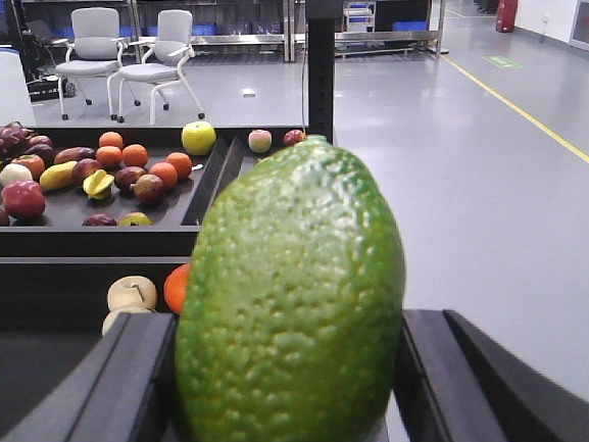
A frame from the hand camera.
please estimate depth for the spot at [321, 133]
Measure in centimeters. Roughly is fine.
Roughly 88 centimeters.
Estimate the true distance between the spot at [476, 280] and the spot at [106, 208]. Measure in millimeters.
roughly 1660 millimeters
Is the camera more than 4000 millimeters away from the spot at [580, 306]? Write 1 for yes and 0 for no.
0
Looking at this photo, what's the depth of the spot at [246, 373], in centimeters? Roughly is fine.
The camera is 9 centimeters from the spot at [246, 373].
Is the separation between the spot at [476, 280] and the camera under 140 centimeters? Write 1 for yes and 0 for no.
0
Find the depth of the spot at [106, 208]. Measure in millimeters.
Close to 1310 millimeters.
